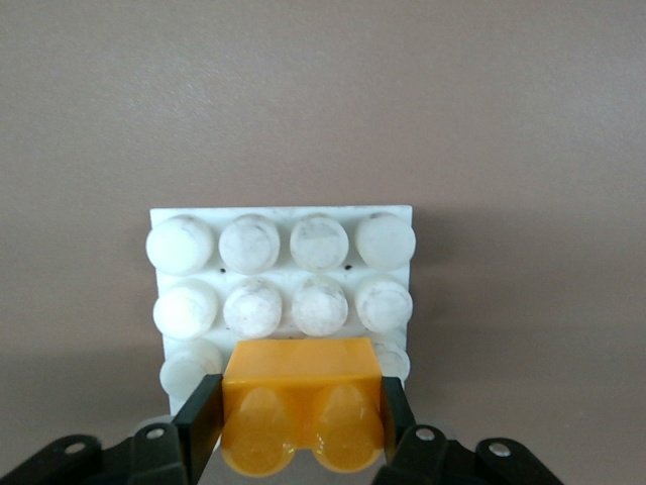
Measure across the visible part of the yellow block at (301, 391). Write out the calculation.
Real size: about 4.6 cm
Endpoints: (300, 339), (303, 448)
Size in pixels = sqrt((303 - 300)^2 + (448 - 339)^2) = 109 px
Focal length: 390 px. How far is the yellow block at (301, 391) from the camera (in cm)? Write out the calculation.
Depth = focal length * real size / size in pixels = 390 * 4.6 / 109 = 16.5 cm
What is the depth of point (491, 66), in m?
0.189
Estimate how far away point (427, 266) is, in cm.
20.8
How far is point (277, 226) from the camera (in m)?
0.188
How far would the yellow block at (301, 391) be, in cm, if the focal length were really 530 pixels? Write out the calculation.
Depth = focal length * real size / size in pixels = 530 * 4.6 / 109 = 22.4 cm
